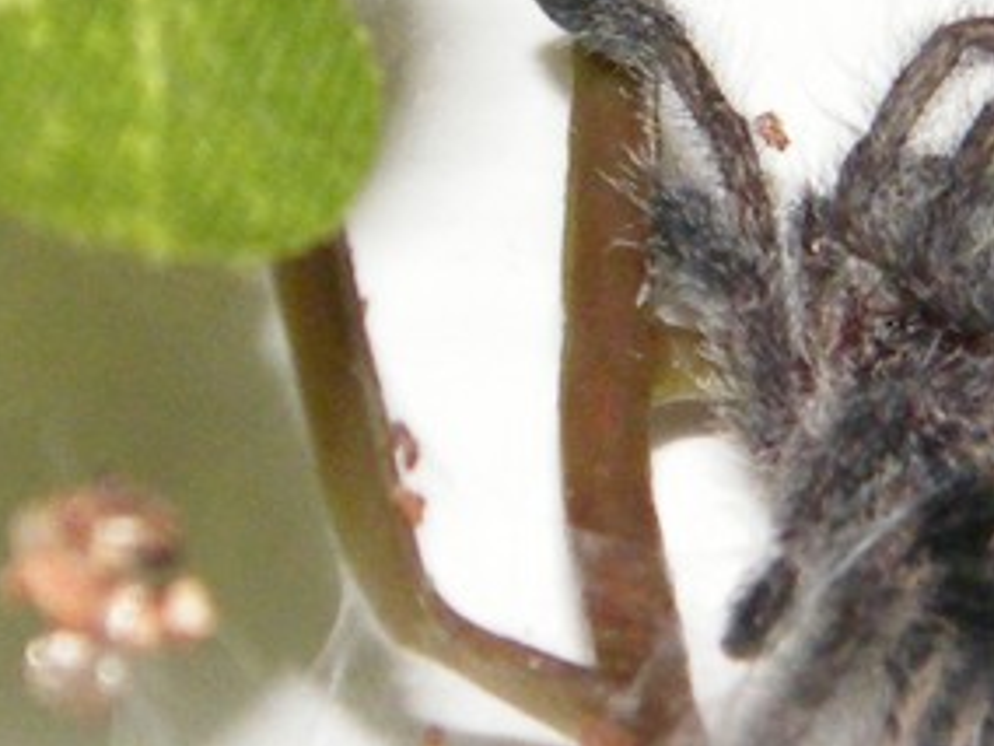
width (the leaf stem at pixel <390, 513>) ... 2 millimeters
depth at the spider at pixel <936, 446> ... 100 millimeters
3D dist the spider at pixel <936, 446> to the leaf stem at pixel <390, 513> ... 15 millimeters
